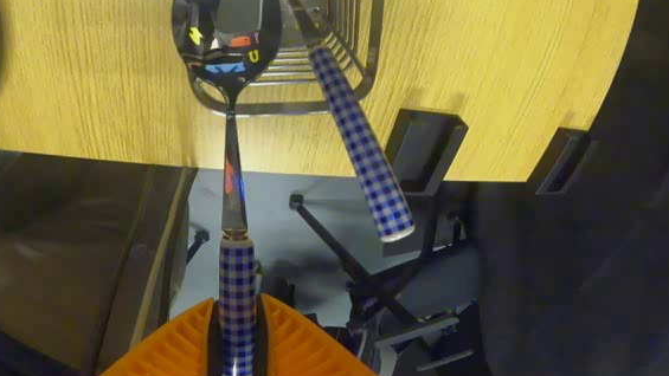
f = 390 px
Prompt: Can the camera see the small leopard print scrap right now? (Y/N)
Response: N.

